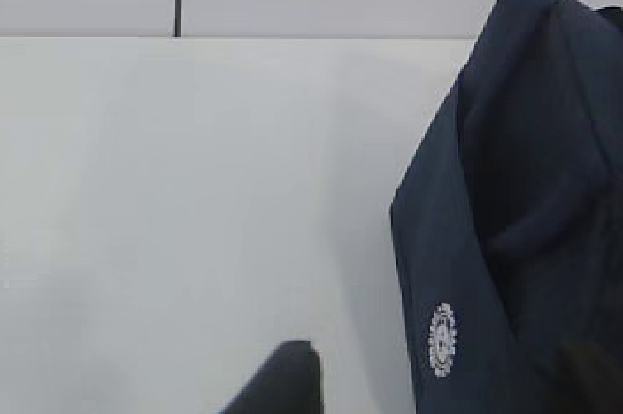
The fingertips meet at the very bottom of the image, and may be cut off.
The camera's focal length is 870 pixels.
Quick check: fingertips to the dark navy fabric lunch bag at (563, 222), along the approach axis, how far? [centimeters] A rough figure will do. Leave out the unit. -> 20
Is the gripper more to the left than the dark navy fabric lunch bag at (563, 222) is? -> yes
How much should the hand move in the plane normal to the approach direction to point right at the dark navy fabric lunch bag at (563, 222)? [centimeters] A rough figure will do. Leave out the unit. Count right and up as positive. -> [5, -6]
